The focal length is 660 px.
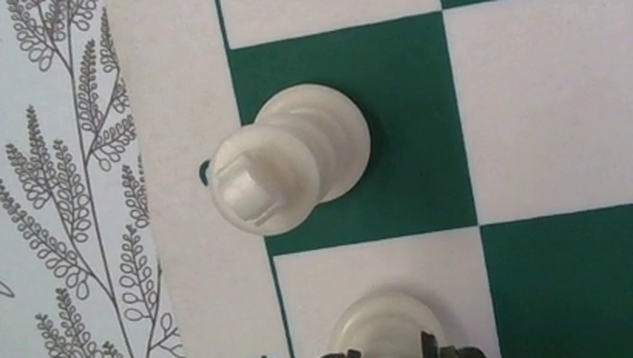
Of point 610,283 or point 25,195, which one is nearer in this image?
point 610,283

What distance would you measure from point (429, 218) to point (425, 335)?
2.2 centimetres

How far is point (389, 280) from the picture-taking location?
117mm

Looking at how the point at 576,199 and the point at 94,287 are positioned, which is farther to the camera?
the point at 94,287

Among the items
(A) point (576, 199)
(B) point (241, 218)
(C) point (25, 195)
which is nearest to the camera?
(B) point (241, 218)

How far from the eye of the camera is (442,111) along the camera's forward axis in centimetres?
11.0

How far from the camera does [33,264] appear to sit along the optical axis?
0.132 m

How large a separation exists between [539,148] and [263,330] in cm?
5.9

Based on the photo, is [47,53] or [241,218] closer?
[241,218]

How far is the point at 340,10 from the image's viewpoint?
11.0 cm

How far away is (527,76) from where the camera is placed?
10.6cm

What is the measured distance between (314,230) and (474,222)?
0.092 feet

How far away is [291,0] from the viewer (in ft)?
0.366

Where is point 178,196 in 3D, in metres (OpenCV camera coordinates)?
(-0.024, 0.003, 0.122)

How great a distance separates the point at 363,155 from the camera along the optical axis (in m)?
0.109

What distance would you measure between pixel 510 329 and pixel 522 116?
3.7cm

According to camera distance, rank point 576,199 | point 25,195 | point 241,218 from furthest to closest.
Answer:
point 25,195 → point 576,199 → point 241,218

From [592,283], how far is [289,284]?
0.174 feet

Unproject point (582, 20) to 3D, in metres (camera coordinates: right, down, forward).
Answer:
(0.043, -0.026, 0.103)

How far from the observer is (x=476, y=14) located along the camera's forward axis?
0.106m

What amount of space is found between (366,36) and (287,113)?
2.1cm

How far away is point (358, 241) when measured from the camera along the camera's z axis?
0.383 ft

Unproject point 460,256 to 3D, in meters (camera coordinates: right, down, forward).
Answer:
(0.025, 0.014, 0.114)
